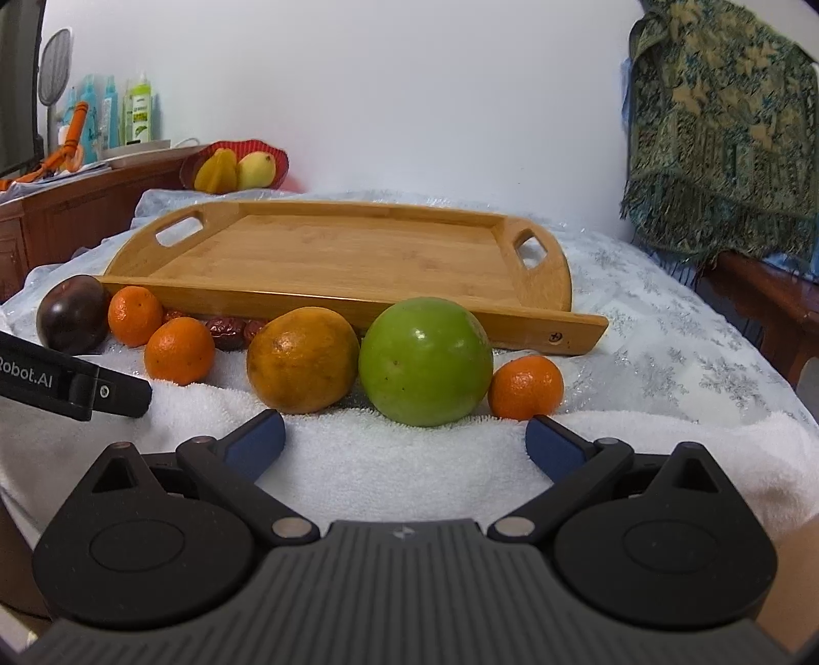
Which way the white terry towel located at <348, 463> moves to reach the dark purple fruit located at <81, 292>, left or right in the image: left.
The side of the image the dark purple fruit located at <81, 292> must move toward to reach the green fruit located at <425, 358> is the right.
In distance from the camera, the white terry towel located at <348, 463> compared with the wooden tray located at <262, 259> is closer.
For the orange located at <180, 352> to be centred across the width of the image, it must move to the right.
